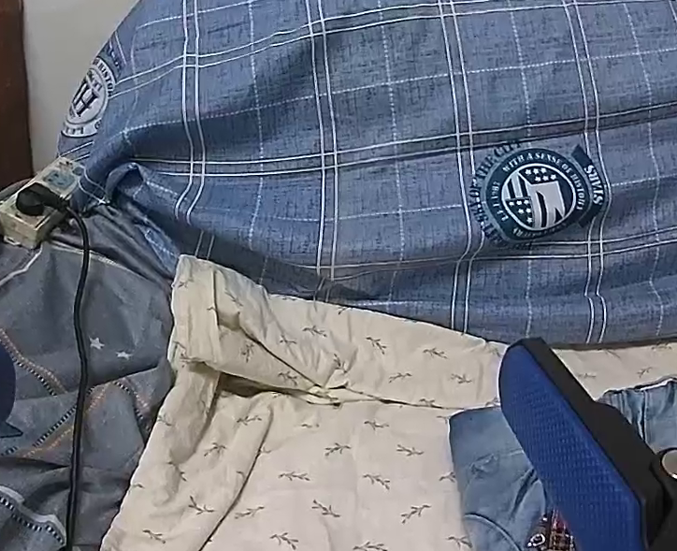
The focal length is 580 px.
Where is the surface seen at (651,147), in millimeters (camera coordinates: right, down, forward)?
(381, -135, 607)

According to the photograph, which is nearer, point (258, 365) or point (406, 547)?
point (406, 547)

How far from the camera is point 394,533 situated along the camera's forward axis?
0.431 metres

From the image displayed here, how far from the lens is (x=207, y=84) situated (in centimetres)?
62.0

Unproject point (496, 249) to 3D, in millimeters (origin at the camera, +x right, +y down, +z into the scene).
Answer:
(174, -25, 616)

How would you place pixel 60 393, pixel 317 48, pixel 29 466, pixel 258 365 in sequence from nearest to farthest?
pixel 29 466
pixel 60 393
pixel 258 365
pixel 317 48

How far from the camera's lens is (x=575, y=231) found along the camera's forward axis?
2.025 ft

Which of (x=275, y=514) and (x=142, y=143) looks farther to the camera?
(x=142, y=143)

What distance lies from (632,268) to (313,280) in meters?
0.370

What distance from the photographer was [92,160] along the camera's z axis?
635mm

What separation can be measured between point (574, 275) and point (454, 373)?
17.6 cm

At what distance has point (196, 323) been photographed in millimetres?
524

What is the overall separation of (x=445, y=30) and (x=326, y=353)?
0.386 metres

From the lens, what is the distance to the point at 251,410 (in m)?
0.558

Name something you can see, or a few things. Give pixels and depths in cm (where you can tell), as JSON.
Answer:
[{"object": "black cord", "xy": [80, 330]}, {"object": "power strip", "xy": [19, 225], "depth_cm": 58.4}]

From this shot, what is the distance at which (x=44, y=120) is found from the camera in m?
1.005

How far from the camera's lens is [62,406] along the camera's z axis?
432 millimetres

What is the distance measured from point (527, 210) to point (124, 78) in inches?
19.97
